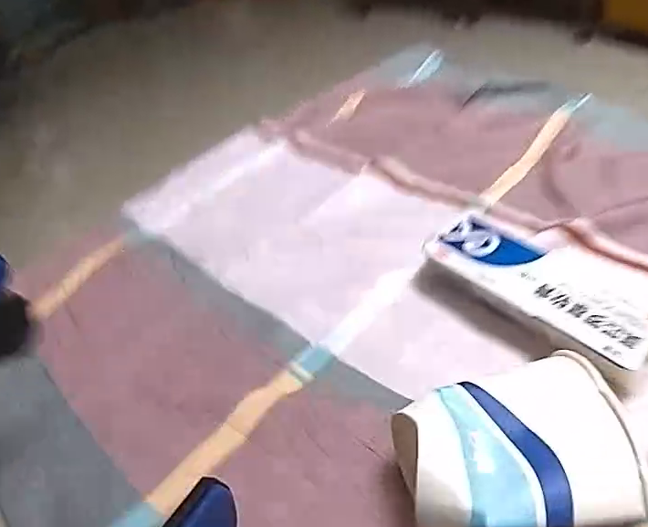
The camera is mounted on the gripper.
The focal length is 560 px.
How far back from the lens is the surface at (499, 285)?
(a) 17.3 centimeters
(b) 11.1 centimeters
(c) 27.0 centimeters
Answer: c
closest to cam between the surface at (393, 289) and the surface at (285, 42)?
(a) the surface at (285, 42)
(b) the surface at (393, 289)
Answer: b
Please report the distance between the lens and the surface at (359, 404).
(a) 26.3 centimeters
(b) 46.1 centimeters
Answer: a
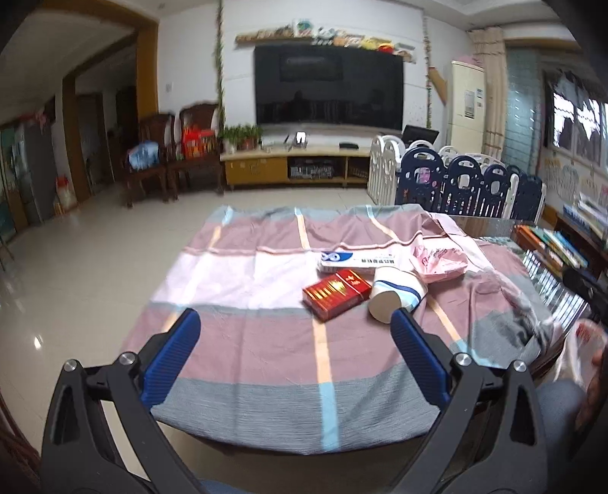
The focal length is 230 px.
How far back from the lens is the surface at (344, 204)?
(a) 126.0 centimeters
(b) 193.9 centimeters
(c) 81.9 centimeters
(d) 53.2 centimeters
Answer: b
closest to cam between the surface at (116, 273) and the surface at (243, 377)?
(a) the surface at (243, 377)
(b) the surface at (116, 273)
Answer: a
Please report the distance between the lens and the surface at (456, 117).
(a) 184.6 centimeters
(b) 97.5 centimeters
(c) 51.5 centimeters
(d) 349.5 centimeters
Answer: a
